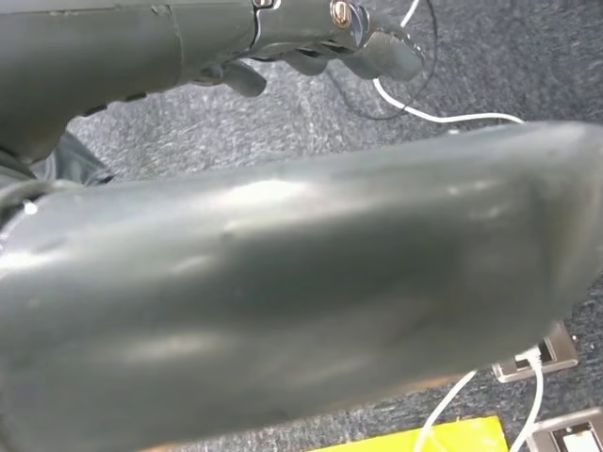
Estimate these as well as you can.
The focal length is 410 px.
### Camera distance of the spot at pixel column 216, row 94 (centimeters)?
About 79.6cm.

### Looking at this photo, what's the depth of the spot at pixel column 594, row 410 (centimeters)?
About 47.3cm.

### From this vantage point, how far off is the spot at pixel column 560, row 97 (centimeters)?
About 61.1cm.

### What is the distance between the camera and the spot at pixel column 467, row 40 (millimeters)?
About 686mm.

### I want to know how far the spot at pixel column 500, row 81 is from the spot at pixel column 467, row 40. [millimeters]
About 101mm.

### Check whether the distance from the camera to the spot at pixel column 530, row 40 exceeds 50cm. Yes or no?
Yes.

